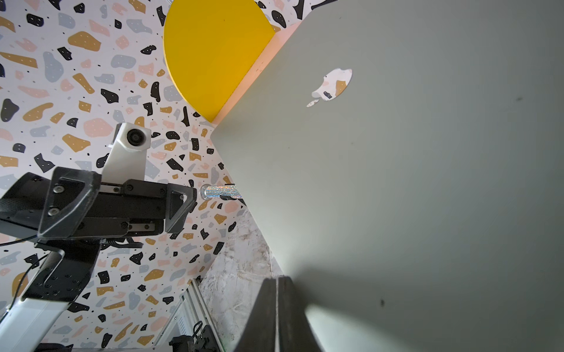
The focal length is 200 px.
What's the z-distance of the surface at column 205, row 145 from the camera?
Depth: 751 millimetres.

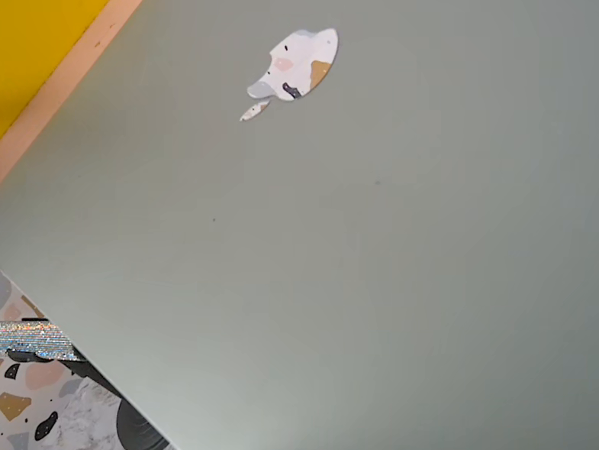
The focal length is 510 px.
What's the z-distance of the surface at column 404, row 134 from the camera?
Depth: 134 millimetres.

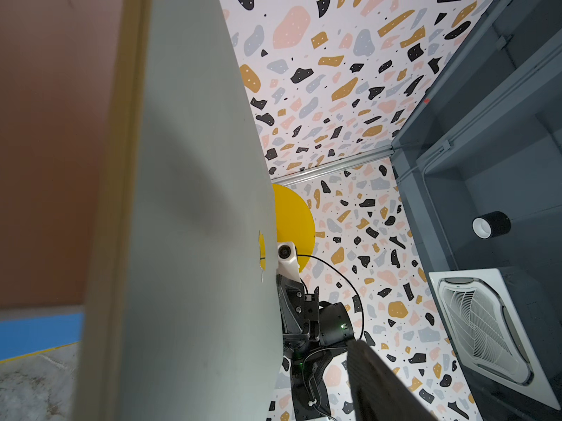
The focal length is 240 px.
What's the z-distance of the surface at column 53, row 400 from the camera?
Depth: 396 millimetres.

